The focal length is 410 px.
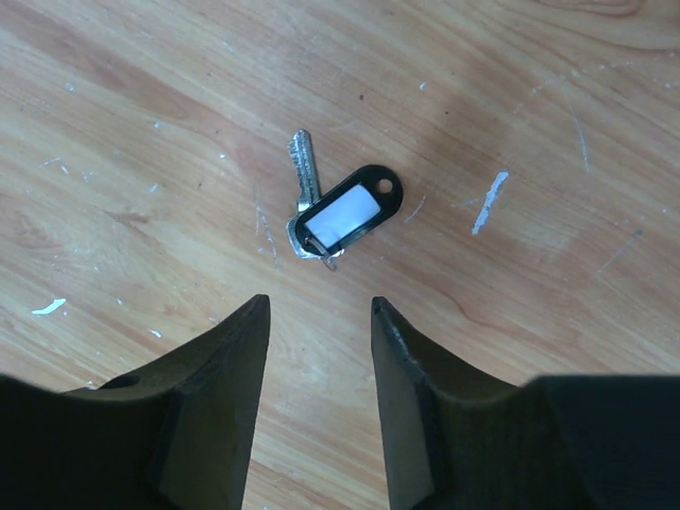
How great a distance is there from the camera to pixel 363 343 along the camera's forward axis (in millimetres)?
197

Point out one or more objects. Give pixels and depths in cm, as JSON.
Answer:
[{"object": "black-framed white tag", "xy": [347, 213], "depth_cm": 16.2}]

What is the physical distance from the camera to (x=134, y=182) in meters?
0.183

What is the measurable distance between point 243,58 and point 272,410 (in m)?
0.187

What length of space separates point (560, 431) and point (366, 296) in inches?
6.02

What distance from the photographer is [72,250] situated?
0.705 ft

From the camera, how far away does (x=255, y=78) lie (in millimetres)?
147

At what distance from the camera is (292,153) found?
0.158m

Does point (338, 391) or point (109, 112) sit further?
point (338, 391)

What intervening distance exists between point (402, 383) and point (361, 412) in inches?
6.31

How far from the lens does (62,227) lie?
209mm

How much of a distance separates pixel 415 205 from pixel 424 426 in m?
0.110

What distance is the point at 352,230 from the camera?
0.165 m

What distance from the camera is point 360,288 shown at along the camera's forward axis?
0.182m

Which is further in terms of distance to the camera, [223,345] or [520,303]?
[520,303]

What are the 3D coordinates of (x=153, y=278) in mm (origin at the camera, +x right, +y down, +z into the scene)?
(-94, 14, 210)

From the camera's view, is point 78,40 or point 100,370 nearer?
point 78,40

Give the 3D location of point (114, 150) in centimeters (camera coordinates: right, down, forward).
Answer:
(-9.6, -4.4, 17.7)
